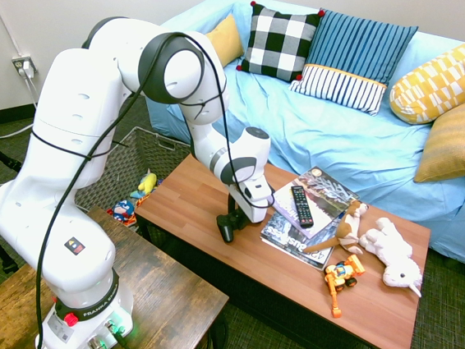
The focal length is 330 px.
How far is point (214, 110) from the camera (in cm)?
65.3
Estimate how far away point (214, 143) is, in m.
0.879
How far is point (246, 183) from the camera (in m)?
0.938
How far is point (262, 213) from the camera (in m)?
0.960
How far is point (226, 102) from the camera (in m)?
0.661
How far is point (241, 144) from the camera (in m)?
0.862
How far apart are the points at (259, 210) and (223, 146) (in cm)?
21.8
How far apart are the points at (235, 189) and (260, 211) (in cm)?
12.3
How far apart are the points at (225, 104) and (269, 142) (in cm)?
26.3
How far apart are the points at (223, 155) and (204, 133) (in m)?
0.079
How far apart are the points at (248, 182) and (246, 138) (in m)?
0.139
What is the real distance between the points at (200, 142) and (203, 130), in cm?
4.1
